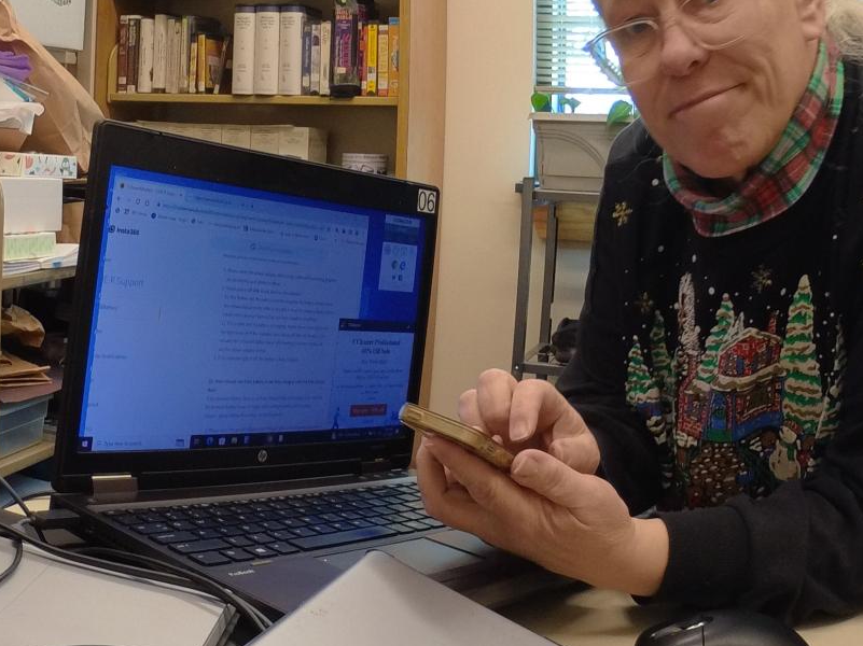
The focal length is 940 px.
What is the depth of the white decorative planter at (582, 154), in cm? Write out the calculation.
Edge pixels: (532, 128), (621, 128)
True span ≈ 25.4 cm
Span in the image = 621 - 532 = 89 px
Depth = focal length × true span / span in the image = 940 × 25.4 / 89 = 268.3 cm
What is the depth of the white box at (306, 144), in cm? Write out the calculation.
Edge pixels: (278, 152), (327, 152)
True span ≈ 15.5 cm
Span in the image = 327 - 278 = 49 px
Depth = focal length × true span / span in the image = 940 × 15.5 / 49 = 297.3 cm
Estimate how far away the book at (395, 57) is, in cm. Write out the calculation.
Edge pixels: (394, 17), (394, 96)
True span ≈ 24.0 cm
Span in the image = 96 - 17 = 79 px
Depth = focal length × true span / span in the image = 940 × 24.0 / 79 = 285.6 cm
